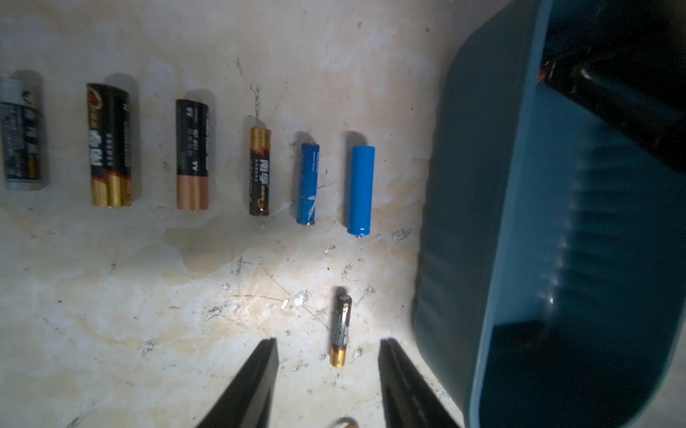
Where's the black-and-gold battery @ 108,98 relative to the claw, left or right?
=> left
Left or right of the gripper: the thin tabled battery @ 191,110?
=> left
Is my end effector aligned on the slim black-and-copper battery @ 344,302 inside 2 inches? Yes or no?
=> yes
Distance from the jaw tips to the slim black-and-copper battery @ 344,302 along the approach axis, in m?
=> 0.048
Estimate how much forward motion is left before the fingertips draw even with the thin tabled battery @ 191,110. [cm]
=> 5.5
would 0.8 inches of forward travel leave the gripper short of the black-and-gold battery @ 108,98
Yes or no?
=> yes
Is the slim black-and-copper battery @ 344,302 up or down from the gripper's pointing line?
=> down
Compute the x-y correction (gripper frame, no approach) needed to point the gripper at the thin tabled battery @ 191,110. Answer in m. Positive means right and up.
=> -0.065, 0.078
